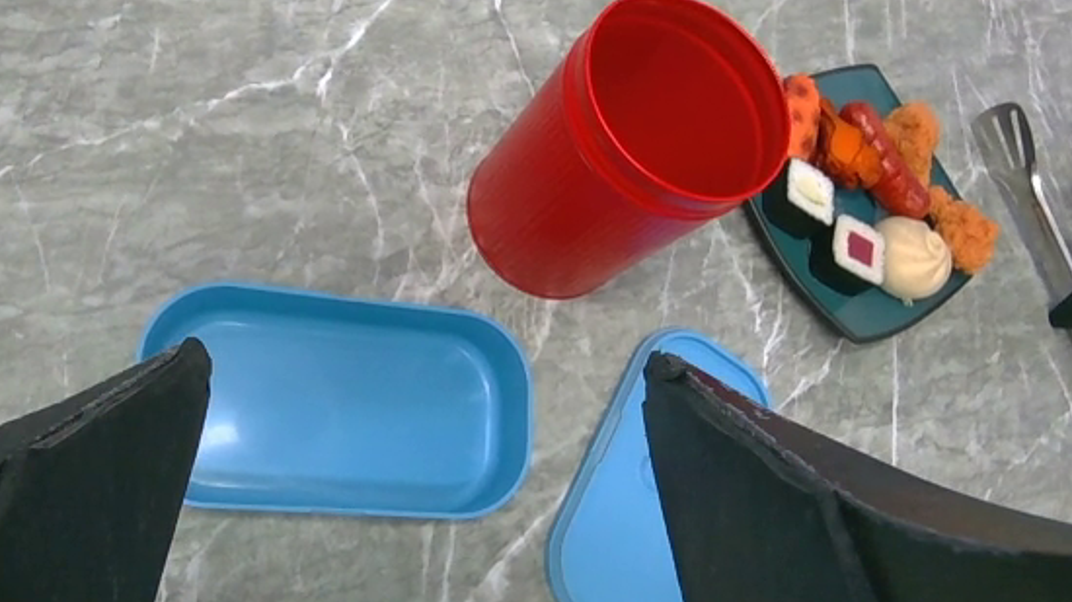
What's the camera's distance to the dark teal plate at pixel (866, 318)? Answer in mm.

Around 503 mm

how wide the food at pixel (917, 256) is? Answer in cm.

Around 4.4 cm

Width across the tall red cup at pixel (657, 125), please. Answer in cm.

Around 9.6 cm

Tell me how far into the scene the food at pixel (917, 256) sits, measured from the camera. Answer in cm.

Around 50.3 cm

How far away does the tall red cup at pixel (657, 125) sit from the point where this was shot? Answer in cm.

Around 40.9 cm

